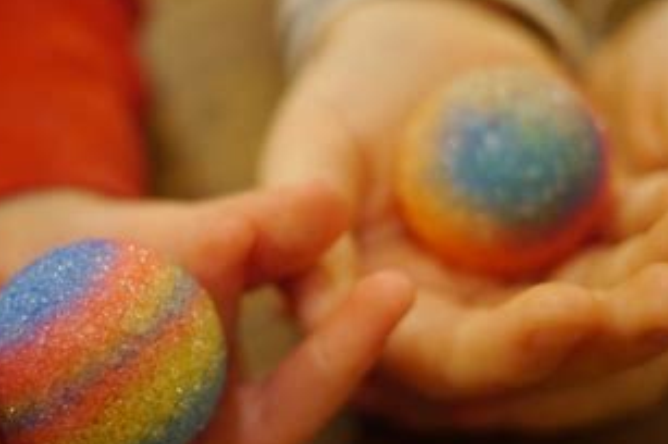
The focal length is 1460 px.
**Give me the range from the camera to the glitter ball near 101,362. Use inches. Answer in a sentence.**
The distance from the camera to the glitter ball near 101,362 is 9.6 inches.

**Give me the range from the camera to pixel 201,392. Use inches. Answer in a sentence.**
The distance from the camera to pixel 201,392 is 10.0 inches.

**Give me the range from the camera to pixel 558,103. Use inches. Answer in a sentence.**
The distance from the camera to pixel 558,103 is 11.8 inches.

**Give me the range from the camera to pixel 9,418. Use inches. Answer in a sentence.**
The distance from the camera to pixel 9,418 is 9.7 inches.

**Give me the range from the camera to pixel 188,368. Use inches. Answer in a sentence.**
The distance from the camera to pixel 188,368 is 9.9 inches.

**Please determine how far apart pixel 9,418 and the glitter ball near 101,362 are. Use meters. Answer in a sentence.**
The segment joining pixel 9,418 and the glitter ball near 101,362 has a length of 0.018 meters.

